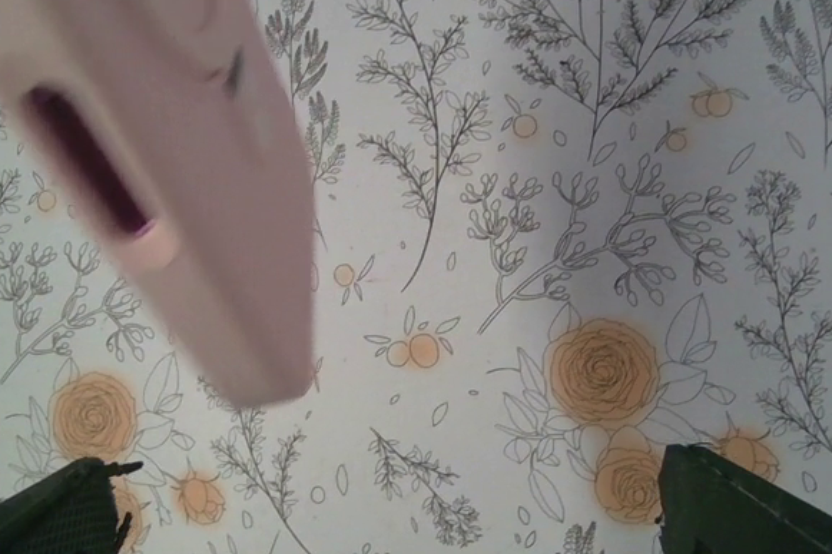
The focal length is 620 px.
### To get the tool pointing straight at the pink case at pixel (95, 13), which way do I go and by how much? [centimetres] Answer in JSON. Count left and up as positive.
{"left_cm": 2.9, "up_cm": 6.9}

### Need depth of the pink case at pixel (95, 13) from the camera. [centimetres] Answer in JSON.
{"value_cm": 5.8}

